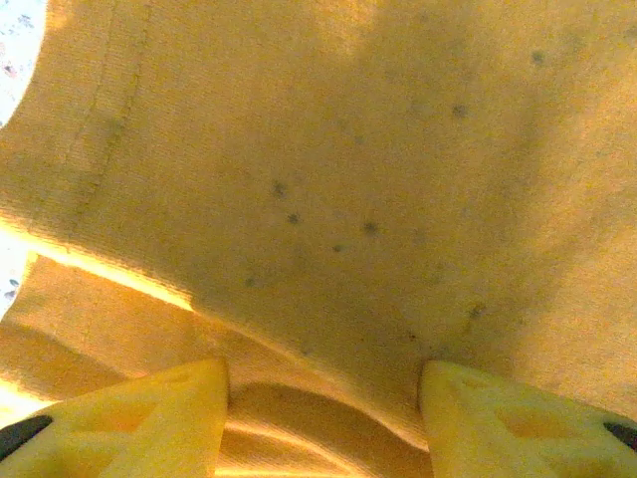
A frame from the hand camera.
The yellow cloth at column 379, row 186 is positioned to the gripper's right.
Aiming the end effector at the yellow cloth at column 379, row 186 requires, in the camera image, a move up.
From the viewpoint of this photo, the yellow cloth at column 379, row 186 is 3.4 in away.
